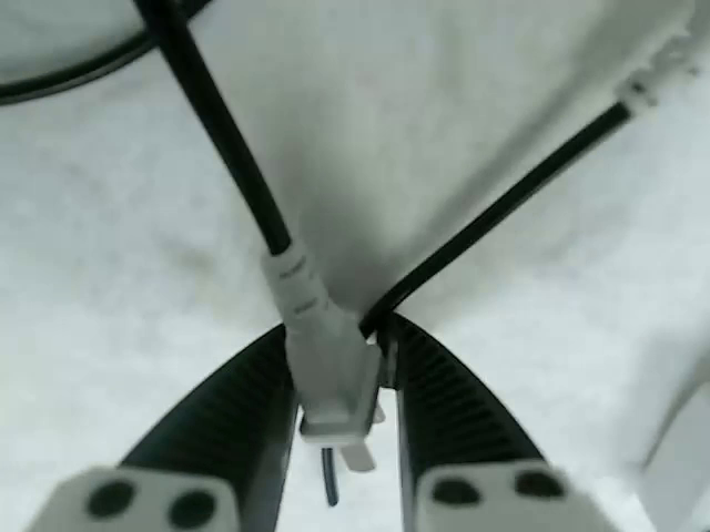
Input: Point (51, 41) closer than point (80, 492)? True or false?
Output: False.
Input: Checking: how far is point (584, 379) from my camera right now? (in centimetres) Reply in plain English.
Output: Around 13.1 cm.
Input: How far does point (464, 93) lie from the point of view of this shot? (in centimetres) Reply in plain English.
Output: The camera is 9.9 cm from point (464, 93).
Input: Kindly provide the distance between point (464, 93) and point (584, 379). (in centimetres) Reply in plain English.
Output: It comes to 8.1 cm.
Input: What's the distance from my viewpoint to point (465, 405)? (in centimetres) Reply in plain English.
Output: That's 9.7 cm.
Input: How much distance lies between point (242, 270) and point (480, 42), point to point? (in centimetres) Reply in plain English.
Output: roughly 6.8 cm
